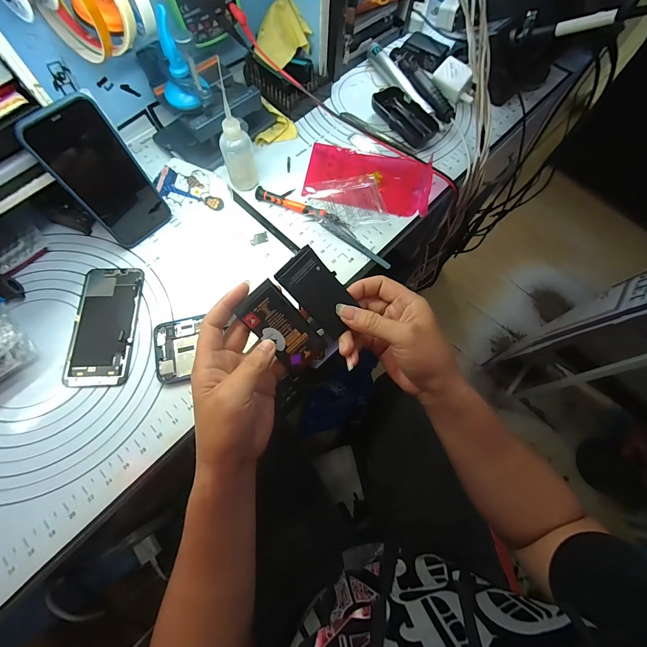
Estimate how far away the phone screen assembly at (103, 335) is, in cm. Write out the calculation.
Opposite edges: (113, 269), (93, 387)
Physical size ~ 13.8 cm
Size in pixels = sqrt((113 - 93)**2 + (387 - 269)**2) = 120 px
Focal length ~ 320 px
Distance = focal length * physical size / size in pixels = 320 * 13.8 / 120 = 36.8 cm
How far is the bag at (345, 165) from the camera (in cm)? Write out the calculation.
Opposite edges: (307, 170), (430, 191)
Physical size ~ 17.4 cm
Size in pixels = sqrt((430 - 307)**2 + (191 - 170)**2) = 125 px
Distance = focal length * physical size / size in pixels = 320 * 17.4 / 125 = 44.5 cm
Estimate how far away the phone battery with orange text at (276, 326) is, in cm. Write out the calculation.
Opposite edges: (250, 293), (316, 362)
Physical size ~ 9.1 cm
Size in pixels = sqrt((316 - 250)**2 + (362 - 293)**2) = 95 px
Distance = focal length * physical size / size in pixels = 320 * 9.1 / 95 = 30.7 cm
